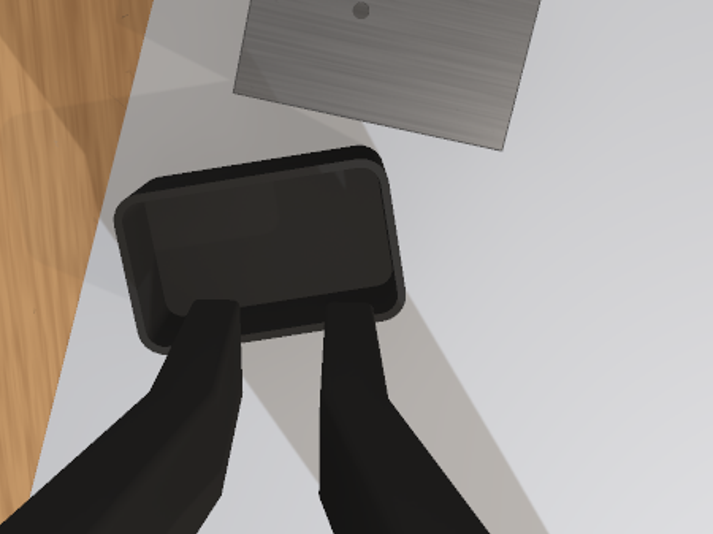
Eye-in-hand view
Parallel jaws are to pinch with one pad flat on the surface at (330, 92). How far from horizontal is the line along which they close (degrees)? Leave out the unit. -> 90
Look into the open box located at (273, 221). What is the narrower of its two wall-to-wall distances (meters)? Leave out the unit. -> 0.041
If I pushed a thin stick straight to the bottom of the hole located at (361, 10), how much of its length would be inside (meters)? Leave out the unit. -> 0.004
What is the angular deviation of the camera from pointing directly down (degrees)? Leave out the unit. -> 16
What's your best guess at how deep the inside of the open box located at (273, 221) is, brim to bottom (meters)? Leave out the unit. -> 0.025
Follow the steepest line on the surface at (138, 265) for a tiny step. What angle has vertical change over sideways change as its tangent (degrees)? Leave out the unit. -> 89
